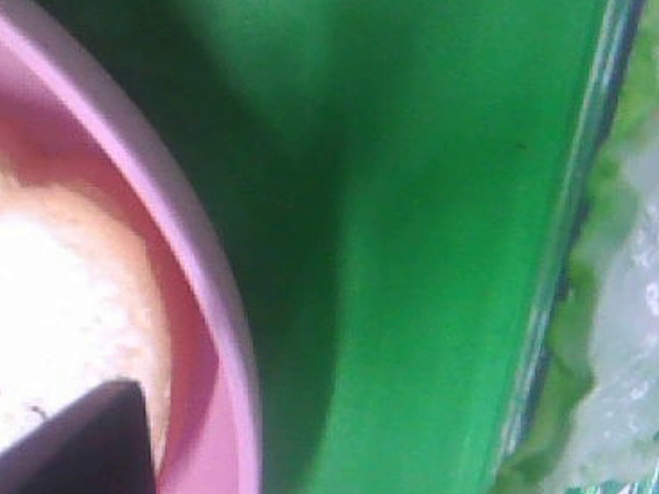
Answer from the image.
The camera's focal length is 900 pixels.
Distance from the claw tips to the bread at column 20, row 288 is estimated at 8.1 cm.
